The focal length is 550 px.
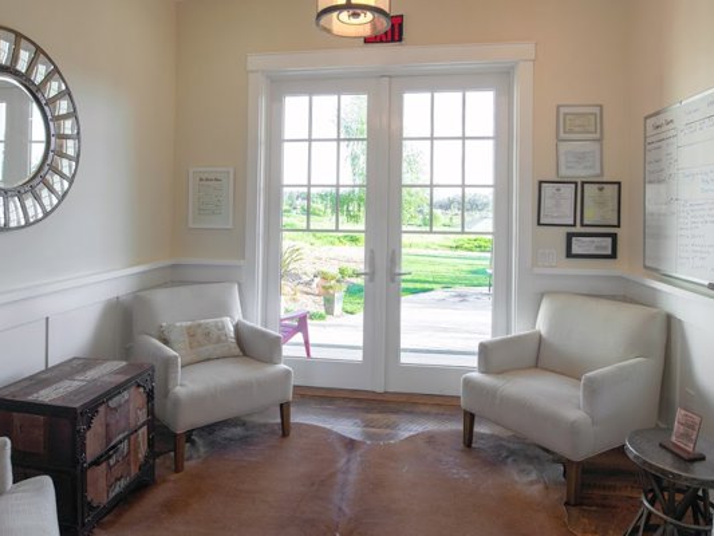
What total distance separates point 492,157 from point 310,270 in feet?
4.74

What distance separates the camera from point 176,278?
3.84 metres

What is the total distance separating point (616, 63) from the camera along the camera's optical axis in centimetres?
340

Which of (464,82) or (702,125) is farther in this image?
(464,82)

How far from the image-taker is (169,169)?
12.4ft

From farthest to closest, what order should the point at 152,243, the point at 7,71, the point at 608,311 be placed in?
the point at 152,243 → the point at 608,311 → the point at 7,71

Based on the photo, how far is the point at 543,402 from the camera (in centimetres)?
253

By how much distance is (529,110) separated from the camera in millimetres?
3461

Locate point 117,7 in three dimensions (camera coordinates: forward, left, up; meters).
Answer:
(3.09, 1.36, 1.48)

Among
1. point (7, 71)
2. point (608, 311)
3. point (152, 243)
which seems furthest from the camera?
point (152, 243)

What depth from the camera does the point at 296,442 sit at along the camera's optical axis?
2.98 meters

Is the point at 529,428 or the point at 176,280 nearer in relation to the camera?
the point at 529,428

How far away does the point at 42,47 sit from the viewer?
2508mm

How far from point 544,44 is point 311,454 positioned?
2799 mm

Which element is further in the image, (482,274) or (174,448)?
(482,274)

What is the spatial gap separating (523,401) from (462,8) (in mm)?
2448

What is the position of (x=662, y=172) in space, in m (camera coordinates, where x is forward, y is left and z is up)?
(2.97, -1.62, 0.51)

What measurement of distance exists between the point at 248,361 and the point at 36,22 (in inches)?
76.9

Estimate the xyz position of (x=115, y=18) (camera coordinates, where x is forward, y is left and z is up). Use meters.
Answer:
(3.09, 1.36, 1.41)

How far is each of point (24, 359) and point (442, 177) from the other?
2.62 metres

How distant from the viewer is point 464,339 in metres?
3.74

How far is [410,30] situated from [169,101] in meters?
1.68

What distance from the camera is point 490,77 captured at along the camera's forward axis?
3.63 metres
